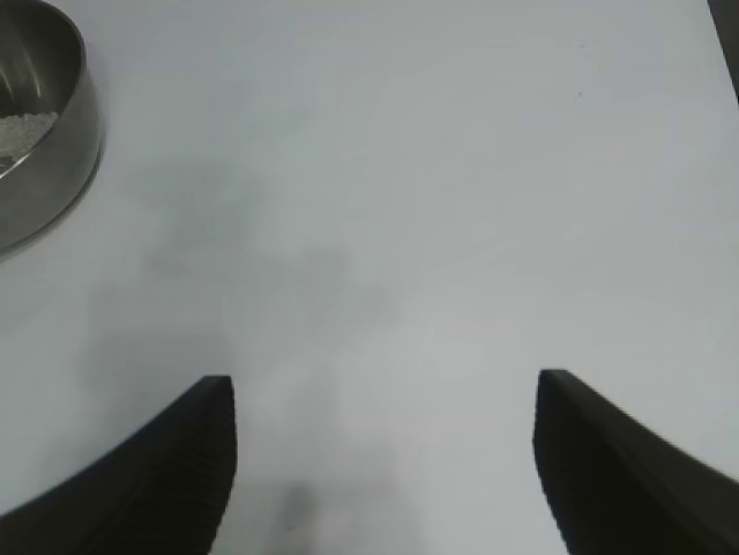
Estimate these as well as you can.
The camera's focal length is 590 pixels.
Can you tell how far the spot at (239, 140) is from the camera?
[a] 44.4 cm
[b] 81.6 cm
[a]
At what distance from the camera does the spot at (207, 320) appear?
[a] 36.4 cm
[b] 23.4 cm
[a]
Find the distance between the spot at (470, 476) and the camera.
[a] 10.0 cm
[b] 5.7 cm
[c] 17.8 cm
[d] 31.4 cm
[d]
The spot at (475, 405) and the spot at (382, 146): which of them is farther from the lens?
[a] the spot at (382, 146)
[b] the spot at (475, 405)
[a]
So is the spot at (505, 465) further from the camera than 68 cm, would you say?
[a] Yes
[b] No
[b]
